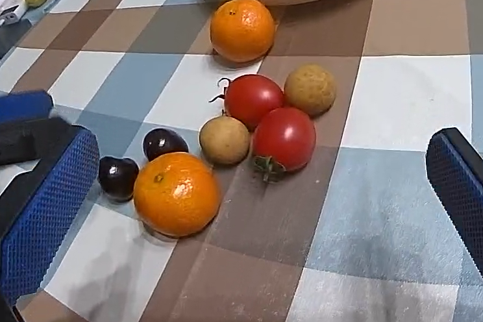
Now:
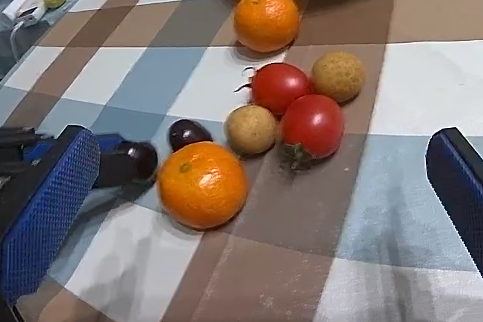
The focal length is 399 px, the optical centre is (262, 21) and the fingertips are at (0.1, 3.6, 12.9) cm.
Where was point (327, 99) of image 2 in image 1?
[299, 112]
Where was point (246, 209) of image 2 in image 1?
[218, 218]
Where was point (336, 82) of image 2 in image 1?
[308, 95]
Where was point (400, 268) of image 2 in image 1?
[369, 280]
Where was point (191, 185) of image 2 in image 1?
[165, 195]
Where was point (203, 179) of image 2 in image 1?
[177, 189]
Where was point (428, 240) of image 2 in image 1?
[395, 253]
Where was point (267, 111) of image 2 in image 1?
[240, 123]
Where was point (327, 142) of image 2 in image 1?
[298, 155]
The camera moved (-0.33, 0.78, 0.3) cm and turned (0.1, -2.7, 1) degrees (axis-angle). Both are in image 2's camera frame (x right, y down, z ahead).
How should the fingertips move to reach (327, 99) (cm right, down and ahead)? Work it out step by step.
Match in image 1: (299, 112)
Lens distortion: too large to triangulate
Depth ≈ 19.4 cm
Right of the camera = (x - centre x) · depth / focal length = (327 - 262) · 19.4 / 399 = 3.2 cm
Down from the camera = (y - centre y) · depth / focal length = (99 - 21) · 19.4 / 399 = 3.8 cm
From the fingertips = (right, down, depth) - fingertips = (3.2, 3.8, 19.4) - (0.1, 3.6, 12.9) = (3.1, 0.2, 6.5) cm
Between the fingers? no
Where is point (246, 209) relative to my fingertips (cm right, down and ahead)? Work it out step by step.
Match in image 1: (218, 218)
Lens distortion: too large to triangulate
Depth ≈ 18.4 cm
Right of the camera ≈ -0.8 cm
Down from the camera ≈ 9.4 cm
From the fingertips = (right, down, depth) - fingertips = (-0.8, 9.4, 18.4) - (0.1, 3.6, 12.9) = (-0.9, 5.8, 5.5) cm
Between the fingers? no
